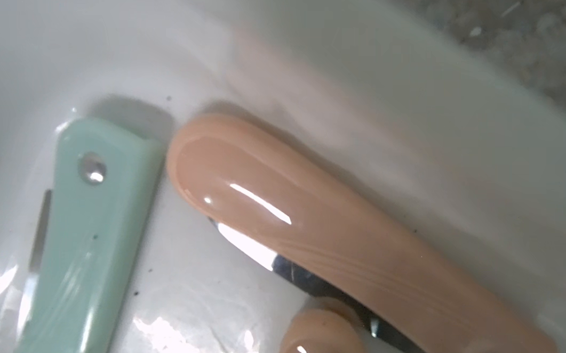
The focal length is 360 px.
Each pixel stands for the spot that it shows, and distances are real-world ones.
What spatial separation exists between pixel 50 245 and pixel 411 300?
0.290 ft

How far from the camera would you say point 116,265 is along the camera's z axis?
0.09 m

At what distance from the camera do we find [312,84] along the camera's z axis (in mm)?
86

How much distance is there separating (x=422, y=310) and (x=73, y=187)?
0.09m

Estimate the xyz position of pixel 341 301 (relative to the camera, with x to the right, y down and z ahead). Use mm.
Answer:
(15, 30, 87)

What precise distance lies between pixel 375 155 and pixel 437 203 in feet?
0.06

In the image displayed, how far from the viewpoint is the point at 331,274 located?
3.14 inches

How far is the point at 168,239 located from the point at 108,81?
0.04m

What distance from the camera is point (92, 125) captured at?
8.9 centimetres

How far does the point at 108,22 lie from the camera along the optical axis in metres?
0.09

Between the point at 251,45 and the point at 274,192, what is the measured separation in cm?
3.2

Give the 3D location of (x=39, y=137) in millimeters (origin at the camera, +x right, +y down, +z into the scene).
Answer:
(-57, -8, 92)

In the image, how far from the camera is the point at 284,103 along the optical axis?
87mm

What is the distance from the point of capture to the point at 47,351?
9.4 cm

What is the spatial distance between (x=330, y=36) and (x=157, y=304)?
0.247 feet

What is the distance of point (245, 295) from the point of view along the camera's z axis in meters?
0.09

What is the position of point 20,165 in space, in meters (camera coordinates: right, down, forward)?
(-0.063, -0.002, 0.093)

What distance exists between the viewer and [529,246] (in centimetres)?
8.4
